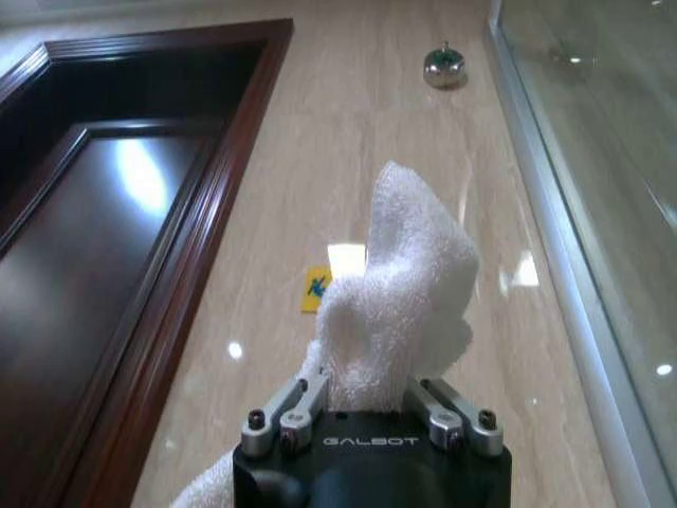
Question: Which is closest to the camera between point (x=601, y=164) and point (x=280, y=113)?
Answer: The nearer one is point (x=601, y=164).

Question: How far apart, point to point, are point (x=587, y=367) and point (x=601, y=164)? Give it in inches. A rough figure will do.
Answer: It's about 10 inches.

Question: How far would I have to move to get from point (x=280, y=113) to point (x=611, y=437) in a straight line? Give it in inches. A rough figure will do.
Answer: I get 27 inches.

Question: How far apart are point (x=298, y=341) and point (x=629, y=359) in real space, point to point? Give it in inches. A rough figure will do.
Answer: 15 inches

